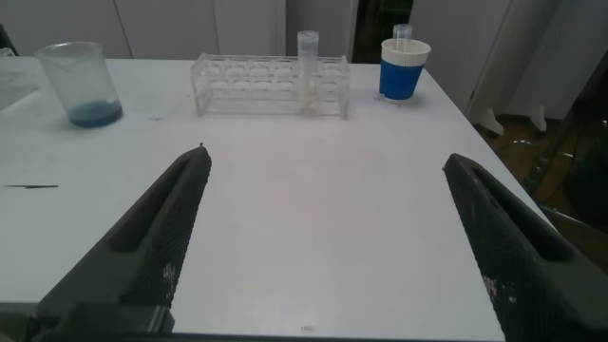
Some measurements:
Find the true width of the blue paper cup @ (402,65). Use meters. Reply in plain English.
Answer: Just about 0.064 m.
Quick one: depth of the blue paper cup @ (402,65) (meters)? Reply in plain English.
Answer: 0.490 m from the camera.
